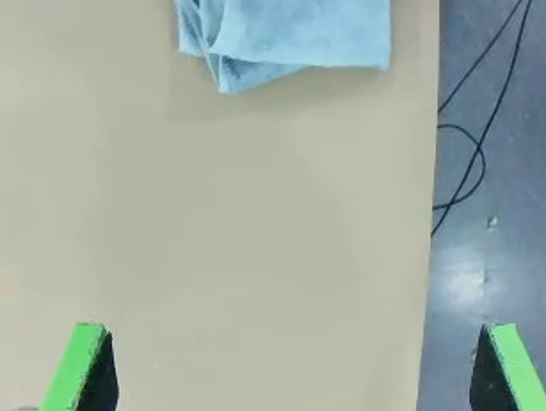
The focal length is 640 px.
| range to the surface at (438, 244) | 153.0 centimetres |
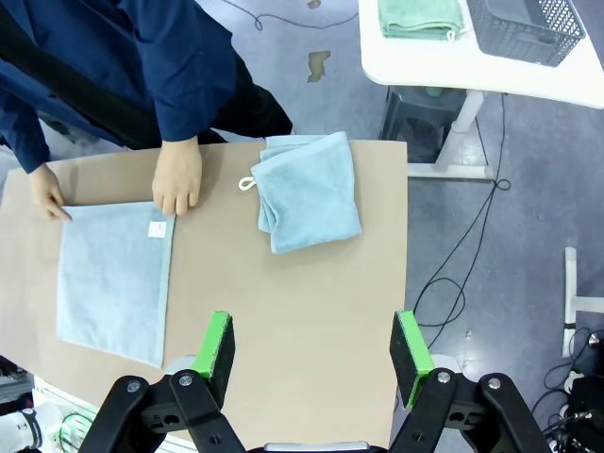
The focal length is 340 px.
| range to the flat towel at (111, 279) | 65.6 centimetres |
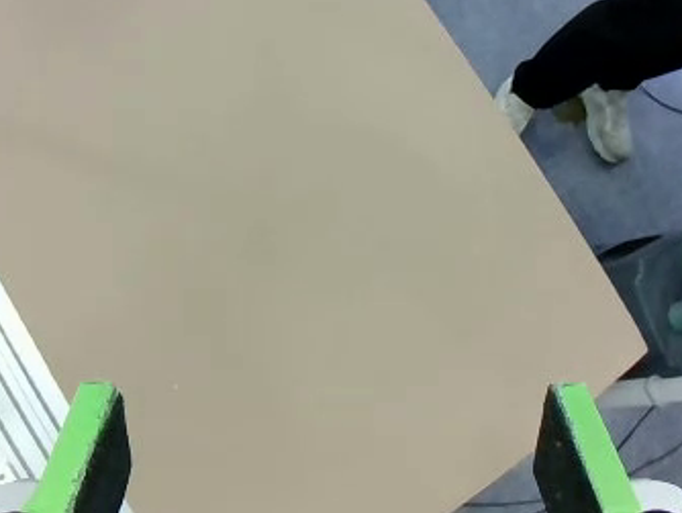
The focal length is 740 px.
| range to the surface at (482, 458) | 79.1 centimetres |
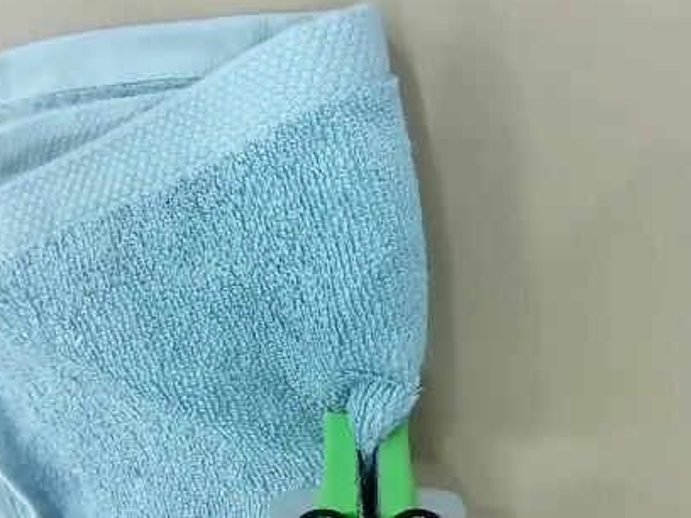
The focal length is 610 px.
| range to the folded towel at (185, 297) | 15.2 centimetres |
